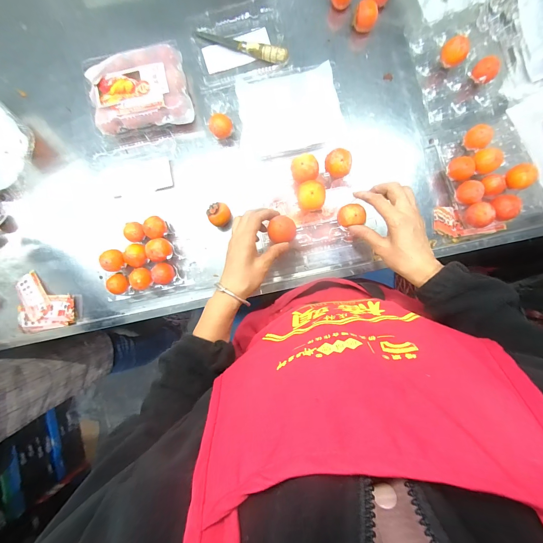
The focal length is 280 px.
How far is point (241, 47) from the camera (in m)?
0.544
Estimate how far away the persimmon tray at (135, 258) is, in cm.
55.4
